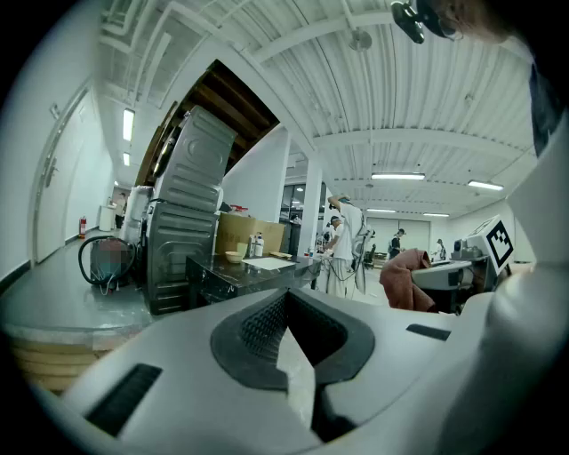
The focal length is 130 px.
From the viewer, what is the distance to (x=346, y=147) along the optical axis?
237.7cm

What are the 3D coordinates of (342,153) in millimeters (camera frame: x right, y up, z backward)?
(1260, 1584, -2600)

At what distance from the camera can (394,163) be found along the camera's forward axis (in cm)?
238.0

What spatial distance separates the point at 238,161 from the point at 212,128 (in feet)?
4.306

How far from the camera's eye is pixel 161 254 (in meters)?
0.728

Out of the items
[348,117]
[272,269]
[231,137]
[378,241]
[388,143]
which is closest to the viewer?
[272,269]

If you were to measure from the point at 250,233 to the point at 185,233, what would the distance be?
1.736 ft

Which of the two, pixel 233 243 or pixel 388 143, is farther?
pixel 388 143

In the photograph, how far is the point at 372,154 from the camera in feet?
7.727

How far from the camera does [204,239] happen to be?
3.337 ft

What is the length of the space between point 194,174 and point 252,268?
2.752 feet

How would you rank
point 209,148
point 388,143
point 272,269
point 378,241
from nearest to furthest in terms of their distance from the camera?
1. point 272,269
2. point 209,148
3. point 388,143
4. point 378,241

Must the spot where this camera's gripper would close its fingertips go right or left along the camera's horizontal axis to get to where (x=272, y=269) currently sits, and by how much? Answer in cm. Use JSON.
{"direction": "left", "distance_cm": 7.9}

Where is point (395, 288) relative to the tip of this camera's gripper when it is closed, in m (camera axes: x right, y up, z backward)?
(0.155, -0.040, -0.046)

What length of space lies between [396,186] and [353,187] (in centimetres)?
137.2

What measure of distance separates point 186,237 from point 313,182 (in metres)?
2.301

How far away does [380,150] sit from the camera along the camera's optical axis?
2.173 meters

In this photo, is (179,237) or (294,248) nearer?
(179,237)

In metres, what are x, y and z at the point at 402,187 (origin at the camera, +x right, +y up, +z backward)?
(3.591, 1.157, -3.272)

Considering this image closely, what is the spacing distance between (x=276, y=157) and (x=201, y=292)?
6.463 feet

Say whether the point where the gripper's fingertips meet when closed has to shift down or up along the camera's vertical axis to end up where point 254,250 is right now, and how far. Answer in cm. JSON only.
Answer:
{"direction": "down", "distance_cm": 15.4}

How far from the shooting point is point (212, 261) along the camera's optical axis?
68.4cm

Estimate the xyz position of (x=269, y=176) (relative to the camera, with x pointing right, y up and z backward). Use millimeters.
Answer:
(-226, 737, -1932)

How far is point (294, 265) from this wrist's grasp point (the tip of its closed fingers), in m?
0.855

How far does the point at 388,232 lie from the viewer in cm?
434.3

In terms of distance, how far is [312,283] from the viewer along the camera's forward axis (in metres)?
1.225

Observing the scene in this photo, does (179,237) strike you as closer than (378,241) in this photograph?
Yes
